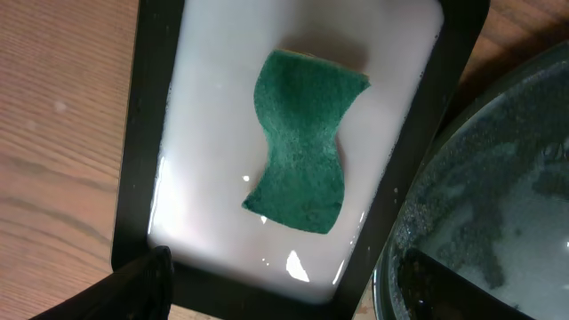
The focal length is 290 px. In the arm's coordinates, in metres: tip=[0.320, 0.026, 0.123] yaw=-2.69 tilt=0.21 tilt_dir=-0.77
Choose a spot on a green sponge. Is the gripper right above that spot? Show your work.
Green sponge: pixel (301, 143)
Going straight down, the gripper lands at: (297, 171)
Offset right in the picture ≈ 0.003 m
Offset up in the picture ≈ 0.020 m
Picture right, in the arm's axes = (cos(yaw), sin(yaw)) = (cos(-2.69), sin(-2.69)) = (-0.900, -0.436)
Picture up, in the arm's axes = (-sin(yaw), cos(yaw)) = (0.436, -0.900)
Move = offset right × picture right + offset up × picture up = 0.003 × (-0.900, -0.436) + 0.020 × (0.436, -0.900) = (0.006, -0.019) m
Goal = tip + move = (0.320, 0.026) + (0.006, -0.019) = (0.326, 0.007) m
Length of the move = √(0.006² + (-0.019)²) = 0.01992 m
Lined up (within 0.02 m)? 0.01992 < 0.02, so yes
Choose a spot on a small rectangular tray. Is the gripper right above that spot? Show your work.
Small rectangular tray: pixel (143, 133)
Going straight down, the gripper lands at: (297, 171)
Offset right in the picture ≈ -0.109 m
Offset up in the picture ≈ 0.024 m
Picture right, in the arm's axes = (cos(yaw), sin(yaw)) = (cos(-2.69), sin(-2.69)) = (-0.900, -0.436)
Picture up, in the arm's axes = (-sin(yaw), cos(yaw)) = (0.436, -0.900)
Move = offset right × picture right + offset up × picture up = -0.109 × (-0.900, -0.436) + 0.024 × (0.436, -0.900) = (0.109, 0.026) m
Goal = tip + move = (0.320, 0.026) + (0.109, 0.026) = (0.429, 0.052) m
Length of the move = √(0.109² + 0.026²) = 0.112 m
Lined up (within 0.02 m)? 0.112 ≥ 0.02, so no
